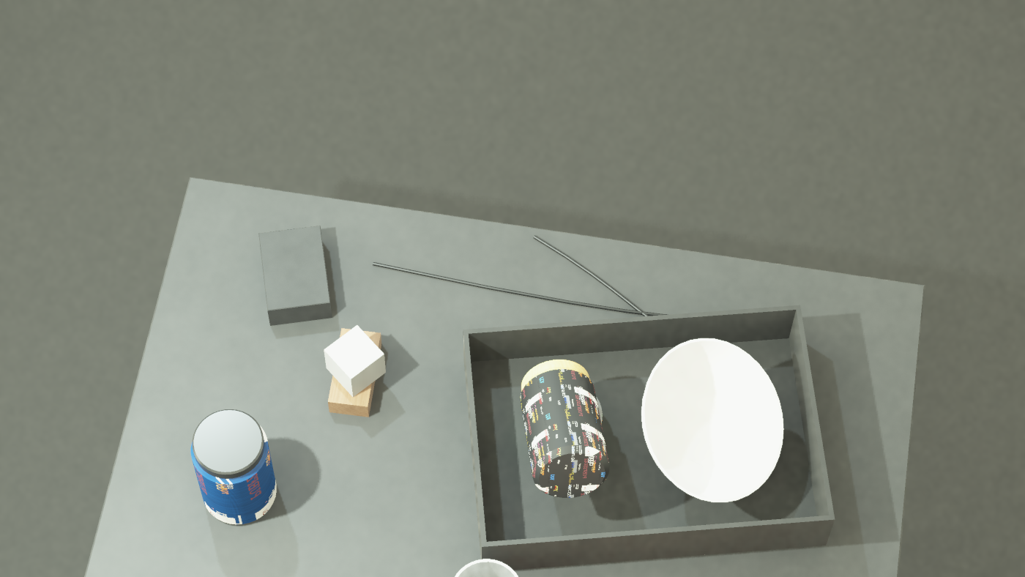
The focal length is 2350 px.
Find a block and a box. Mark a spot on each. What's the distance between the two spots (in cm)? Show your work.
Block: pixel (355, 361), depth ≈ 260.3 cm
Box: pixel (295, 275), depth ≈ 269.4 cm
Difference across the image ≈ 12.1 cm
Depth difference = 269.4 − 260.3 = 9.1 cm
Distance = √(difference across the image² + depth difference²) = √(12.1² + 9.1²) = 15.1 cm
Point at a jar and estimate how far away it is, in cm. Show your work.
Location: (233, 466)
Edge pixels: (196, 474), (271, 459)
Size in the image = √((271 − 196)² + (474 − 459)²) = 76 px
Real size ≈ 8.0 cm
Distance = focal length × real size / size in the image = 2350 × 8.0 / 76 = 247.4 cm
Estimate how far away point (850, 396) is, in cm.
267.3
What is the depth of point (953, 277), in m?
3.543
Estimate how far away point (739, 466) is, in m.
2.586
